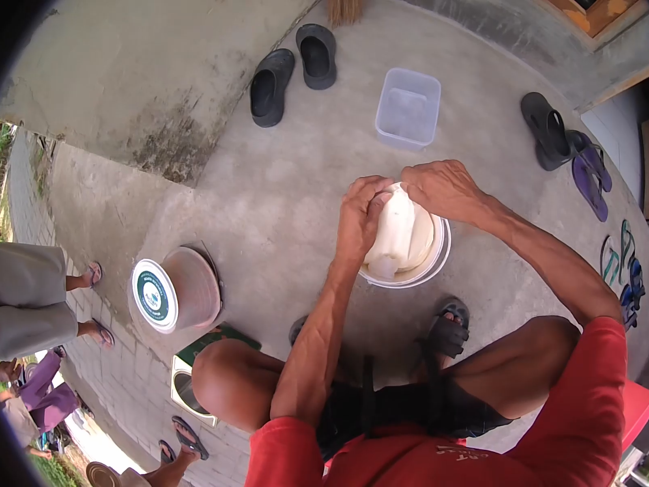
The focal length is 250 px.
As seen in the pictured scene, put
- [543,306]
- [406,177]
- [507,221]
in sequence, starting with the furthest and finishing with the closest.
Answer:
[543,306], [406,177], [507,221]

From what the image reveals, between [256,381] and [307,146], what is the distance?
53.4cm

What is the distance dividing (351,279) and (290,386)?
170 millimetres

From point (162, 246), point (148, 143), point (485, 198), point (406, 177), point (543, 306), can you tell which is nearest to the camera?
point (485, 198)

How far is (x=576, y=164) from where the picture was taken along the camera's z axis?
1.546ft

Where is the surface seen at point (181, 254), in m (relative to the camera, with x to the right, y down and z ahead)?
(-0.397, 0.029, 0.613)

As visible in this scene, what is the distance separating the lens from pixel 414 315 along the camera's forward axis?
1.925 feet

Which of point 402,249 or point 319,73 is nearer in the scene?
point 402,249

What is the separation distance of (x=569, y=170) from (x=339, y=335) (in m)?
0.86

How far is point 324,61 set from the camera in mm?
541

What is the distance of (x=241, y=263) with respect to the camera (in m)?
0.66

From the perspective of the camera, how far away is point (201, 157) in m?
0.61

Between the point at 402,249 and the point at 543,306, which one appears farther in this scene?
the point at 543,306

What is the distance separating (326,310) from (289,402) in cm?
13.4

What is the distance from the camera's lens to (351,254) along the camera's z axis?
356 mm

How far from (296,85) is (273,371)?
0.68 m

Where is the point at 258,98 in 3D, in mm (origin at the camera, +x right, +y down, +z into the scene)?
(-187, -388, 577)

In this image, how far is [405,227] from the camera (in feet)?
1.29

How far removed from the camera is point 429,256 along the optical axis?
1.482 ft

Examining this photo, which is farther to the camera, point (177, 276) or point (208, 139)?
point (208, 139)

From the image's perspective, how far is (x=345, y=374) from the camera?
0.58m

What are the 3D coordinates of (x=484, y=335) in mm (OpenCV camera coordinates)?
(445, 263, 566)

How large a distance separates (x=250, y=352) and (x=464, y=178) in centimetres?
38.3
